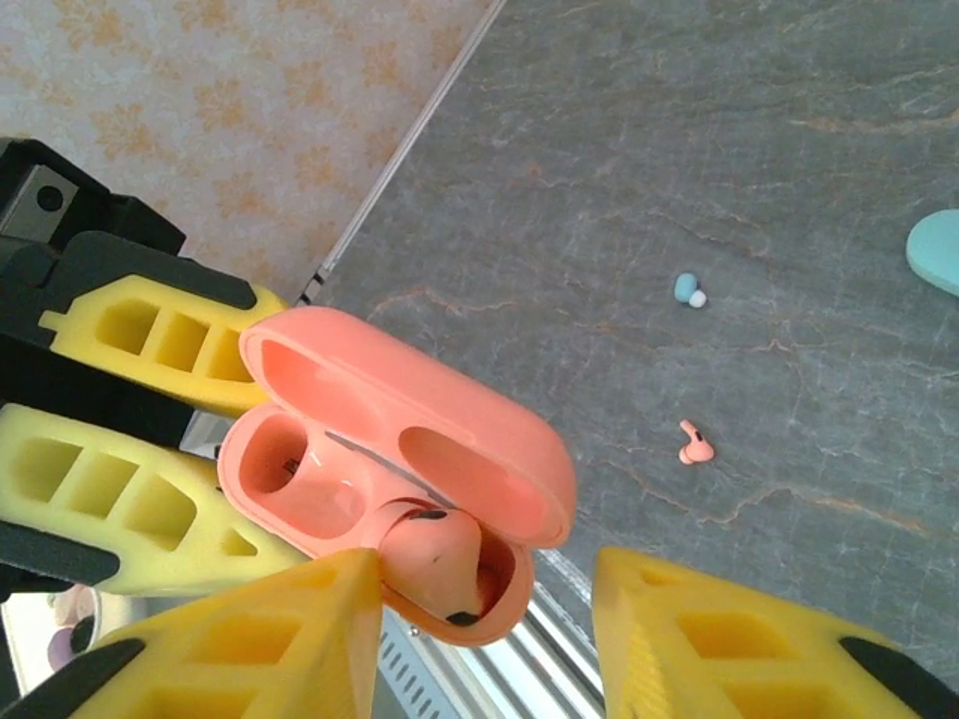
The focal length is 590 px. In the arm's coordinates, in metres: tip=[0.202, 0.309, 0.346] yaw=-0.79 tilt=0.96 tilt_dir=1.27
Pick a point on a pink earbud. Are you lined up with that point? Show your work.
Pink earbud: pixel (430, 547)
Going straight down, the gripper lands at: (487, 574)
Offset right in the image ≈ -0.003 m
Offset up in the image ≈ 0.004 m
Image right, in the arm's axes = (cos(yaw), sin(yaw)) = (cos(-0.79), sin(-0.79)) = (0.704, -0.710)
Image up, in the arm's axes = (-sin(yaw), cos(yaw)) = (0.710, 0.704)
Move = offset right × image right + offset up × image up = -0.003 × (0.704, -0.710) + 0.004 × (0.710, 0.704) = (0.001, 0.005) m
New position = tip + move = (0.202, 0.309) + (0.001, 0.005) = (0.203, 0.314) m
Distance to move = √(0.001² + 0.005²) = 0.005 m
Lined up (within 0.02 m)? 0.005 < 0.02, so yes
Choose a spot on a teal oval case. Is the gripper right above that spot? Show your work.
Teal oval case: pixel (934, 238)
Going straight down, the gripper lands at: (487, 574)
Offset right in the image ≈ 0.109 m
Offset up in the image ≈ 0.178 m
Image right, in the arm's axes = (cos(yaw), sin(yaw)) = (cos(-0.79), sin(-0.79)) = (0.704, -0.710)
Image up, in the arm's axes = (-sin(yaw), cos(yaw)) = (0.710, 0.704)
Move = offset right × image right + offset up × image up = 0.109 × (0.704, -0.710) + 0.178 × (0.710, 0.704) = (0.203, 0.048) m
New position = tip + move = (0.202, 0.309) + (0.203, 0.048) = (0.405, 0.357) m
Distance to move = √(0.203² + 0.048²) = 0.209 m
Lined up (within 0.02 m)? 0.209 ≥ 0.02, so no
